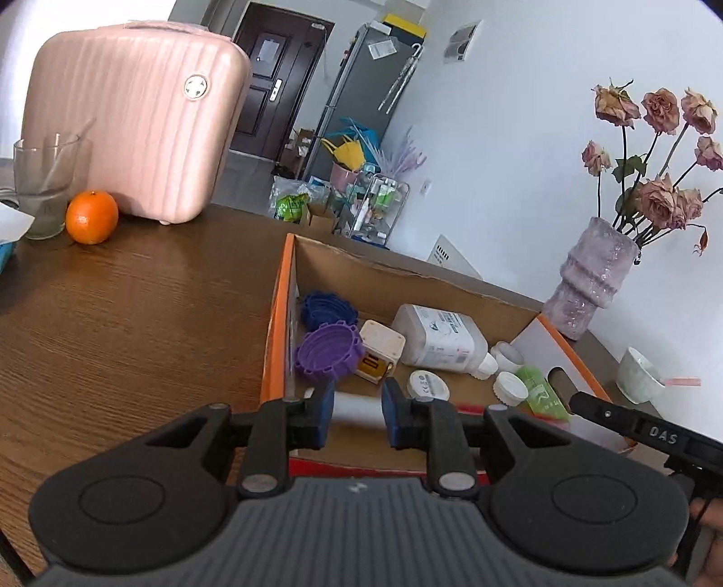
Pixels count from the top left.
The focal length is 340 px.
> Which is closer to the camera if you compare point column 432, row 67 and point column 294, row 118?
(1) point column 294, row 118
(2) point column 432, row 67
2
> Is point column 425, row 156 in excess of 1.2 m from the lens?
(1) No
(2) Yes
2
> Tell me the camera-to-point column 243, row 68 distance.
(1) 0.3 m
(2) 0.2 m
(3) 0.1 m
1
